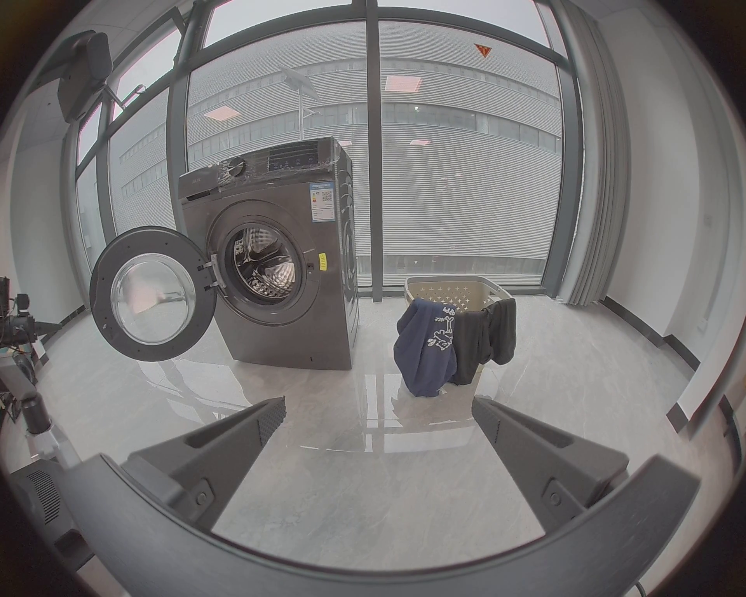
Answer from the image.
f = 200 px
Q: Would the navy garment at (423,349) turn out too wide for fingers spreading to 90 millimeters?
A: Yes.
Q: Direction check: does moving the dark grey washing machine at (265,258) to the navy garment at (423,349) mean going left or right in the image?
A: right
Q: For the basket at (470,293) to end up at the dark grey washing machine at (265,258), does it shift right or left?
A: left
Q: For a robot that picked up the black garment at (472,349), which way would it carry it to reach the dark grey washing machine at (265,258), left or right in the frame?
A: left
Q: To place the black garment at (472,349) at the dark grey washing machine at (265,258), would a person move it down or up in the picture?
A: up
Q: Up or down in the image: which way must the navy garment at (423,349) move to reach the dark grey washing machine at (265,258)?
A: up
Q: To reach the navy garment at (423,349), which is stationary, would the dark grey washing machine at (265,258) move closer to the camera or farther from the camera?
A: closer
